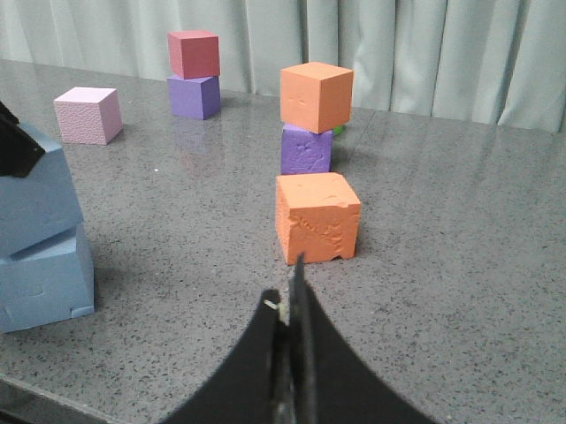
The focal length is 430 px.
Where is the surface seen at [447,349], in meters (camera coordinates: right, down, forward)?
(0.118, 0.105, 0.311)

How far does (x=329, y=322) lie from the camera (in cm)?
9.3

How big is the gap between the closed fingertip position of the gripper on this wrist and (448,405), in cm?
20.9

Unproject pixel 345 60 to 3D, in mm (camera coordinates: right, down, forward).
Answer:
(112, -244, 755)

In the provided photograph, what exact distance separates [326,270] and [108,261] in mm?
192

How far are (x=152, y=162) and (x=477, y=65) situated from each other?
0.516 metres

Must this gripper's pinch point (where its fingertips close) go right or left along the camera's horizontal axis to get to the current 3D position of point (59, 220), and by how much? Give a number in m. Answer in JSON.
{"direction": "left", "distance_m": 0.151}

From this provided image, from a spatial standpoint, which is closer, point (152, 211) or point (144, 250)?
point (144, 250)

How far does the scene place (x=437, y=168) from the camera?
1.855 feet

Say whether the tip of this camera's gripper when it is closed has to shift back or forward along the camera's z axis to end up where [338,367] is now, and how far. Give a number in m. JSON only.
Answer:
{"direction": "back", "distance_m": 0.040}

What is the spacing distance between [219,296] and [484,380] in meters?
0.197

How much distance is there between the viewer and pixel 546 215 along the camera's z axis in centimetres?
47.0

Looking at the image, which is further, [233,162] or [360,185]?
[233,162]

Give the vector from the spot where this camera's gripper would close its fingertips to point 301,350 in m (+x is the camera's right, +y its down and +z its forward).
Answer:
(0.001, -0.003, -0.032)

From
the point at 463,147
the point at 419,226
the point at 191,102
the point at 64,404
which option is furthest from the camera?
the point at 191,102

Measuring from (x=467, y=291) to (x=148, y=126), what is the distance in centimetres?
50.4

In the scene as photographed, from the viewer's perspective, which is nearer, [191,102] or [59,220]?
[59,220]

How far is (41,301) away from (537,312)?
373mm

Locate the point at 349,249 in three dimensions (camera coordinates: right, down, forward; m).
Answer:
(0.062, 0.043, 0.391)

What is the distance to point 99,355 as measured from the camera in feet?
0.986

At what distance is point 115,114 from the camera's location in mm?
624

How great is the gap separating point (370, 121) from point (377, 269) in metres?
0.382

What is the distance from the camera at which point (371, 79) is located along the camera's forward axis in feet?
2.424

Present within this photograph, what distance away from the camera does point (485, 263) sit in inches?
15.59

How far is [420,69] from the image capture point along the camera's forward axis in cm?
70.8

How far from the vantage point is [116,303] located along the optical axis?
34.2cm

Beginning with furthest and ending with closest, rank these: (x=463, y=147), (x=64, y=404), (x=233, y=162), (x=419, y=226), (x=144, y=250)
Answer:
(x=463, y=147)
(x=233, y=162)
(x=419, y=226)
(x=144, y=250)
(x=64, y=404)
